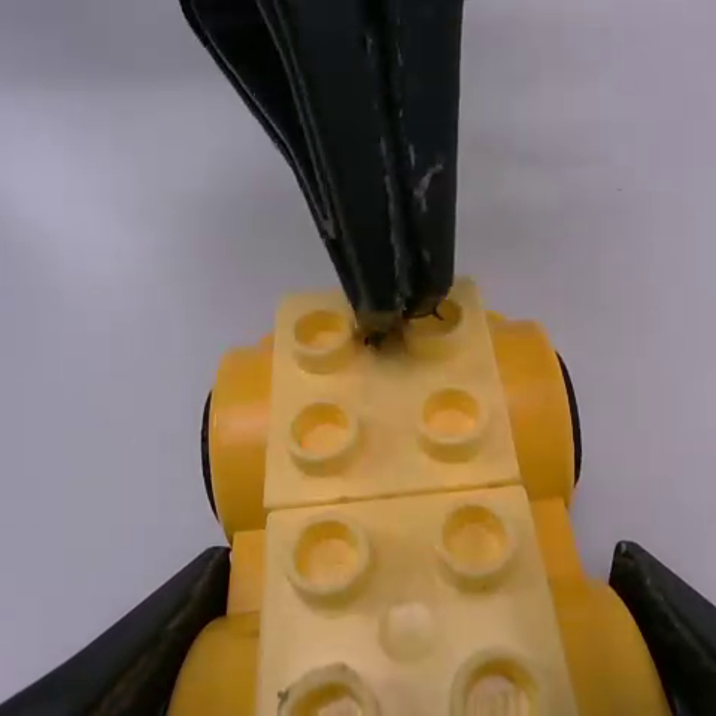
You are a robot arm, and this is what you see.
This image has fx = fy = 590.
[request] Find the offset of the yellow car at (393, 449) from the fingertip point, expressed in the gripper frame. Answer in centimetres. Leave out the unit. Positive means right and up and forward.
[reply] -0.5, +2.9, -0.5
